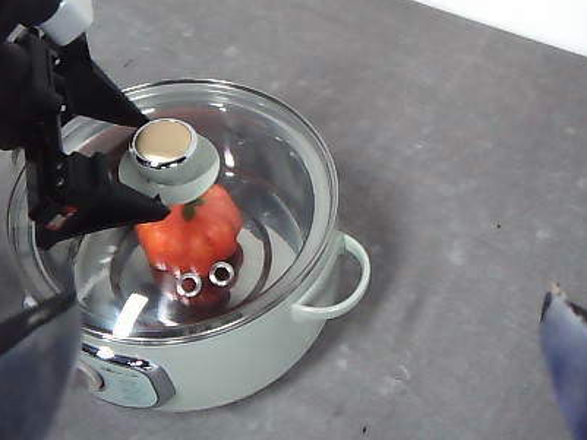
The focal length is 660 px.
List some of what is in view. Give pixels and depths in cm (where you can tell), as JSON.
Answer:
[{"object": "orange-red pumpkin", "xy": [193, 233], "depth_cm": 51.2}, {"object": "glass lid", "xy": [273, 162]}]

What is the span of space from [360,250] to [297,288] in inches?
2.32

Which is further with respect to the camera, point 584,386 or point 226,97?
point 226,97

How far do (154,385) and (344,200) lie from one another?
27.9cm

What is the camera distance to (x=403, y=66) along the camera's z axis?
30.22 inches

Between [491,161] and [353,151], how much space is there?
5.67 inches

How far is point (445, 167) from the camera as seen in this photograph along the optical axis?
2.228 feet

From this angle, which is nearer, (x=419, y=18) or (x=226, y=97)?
(x=226, y=97)

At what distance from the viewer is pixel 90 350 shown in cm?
43.8

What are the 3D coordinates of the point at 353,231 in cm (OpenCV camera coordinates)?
(5.8, 1.1, 63.5)

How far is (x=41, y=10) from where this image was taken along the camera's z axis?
0.344m

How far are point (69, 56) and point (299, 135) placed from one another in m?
0.186

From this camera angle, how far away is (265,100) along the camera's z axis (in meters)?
0.539

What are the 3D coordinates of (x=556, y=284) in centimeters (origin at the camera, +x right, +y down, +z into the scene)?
(24.0, 5.9, 60.0)

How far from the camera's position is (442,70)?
76.4 centimetres

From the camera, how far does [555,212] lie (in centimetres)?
64.4

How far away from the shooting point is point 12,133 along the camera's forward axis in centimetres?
38.7

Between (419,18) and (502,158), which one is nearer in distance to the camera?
(502,158)
